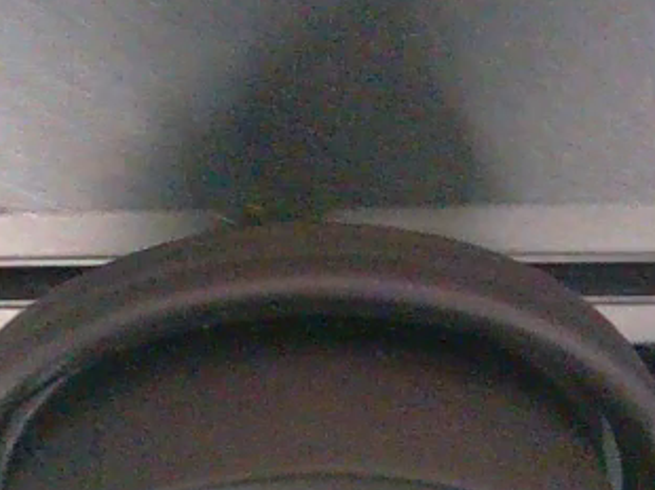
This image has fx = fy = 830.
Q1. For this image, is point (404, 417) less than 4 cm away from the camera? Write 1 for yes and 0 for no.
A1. 0

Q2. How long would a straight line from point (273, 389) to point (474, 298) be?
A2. 2.0 cm

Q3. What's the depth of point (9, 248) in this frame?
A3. 12.3 cm

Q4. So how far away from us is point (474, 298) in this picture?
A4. 7.6 cm

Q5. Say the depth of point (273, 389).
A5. 7.1 cm

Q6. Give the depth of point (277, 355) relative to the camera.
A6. 7.4 cm

